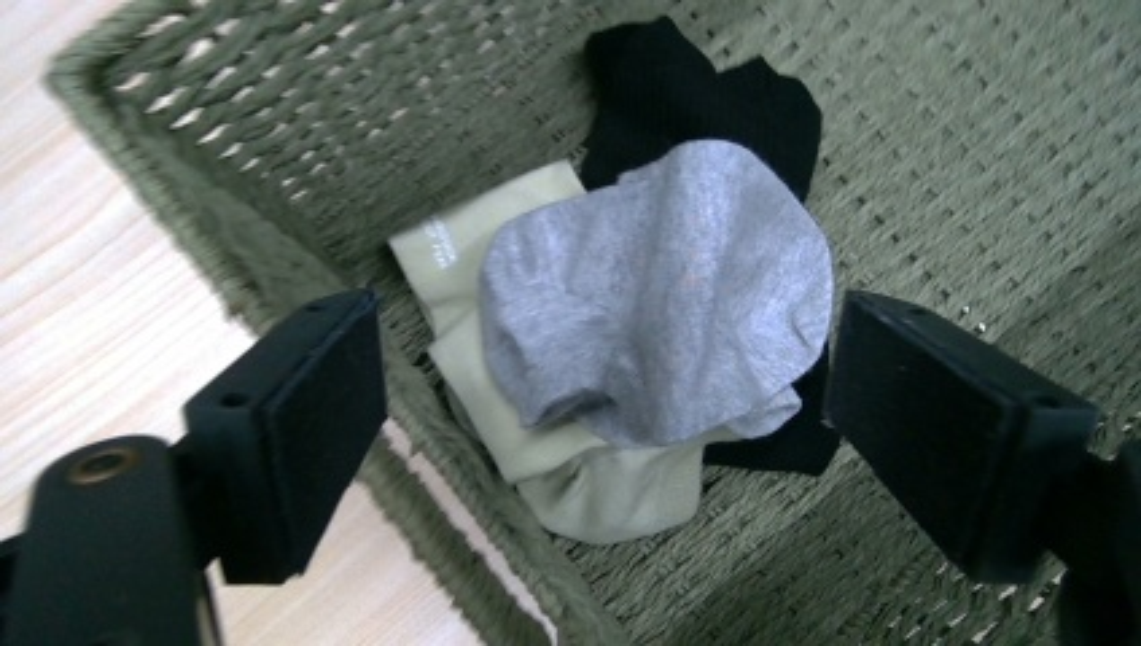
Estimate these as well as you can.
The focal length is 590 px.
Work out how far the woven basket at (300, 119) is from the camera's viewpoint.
7.3 inches.
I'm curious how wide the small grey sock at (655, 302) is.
4.4 inches.
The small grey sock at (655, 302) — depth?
6.7 inches.
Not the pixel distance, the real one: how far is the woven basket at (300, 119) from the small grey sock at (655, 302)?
5.0 inches.
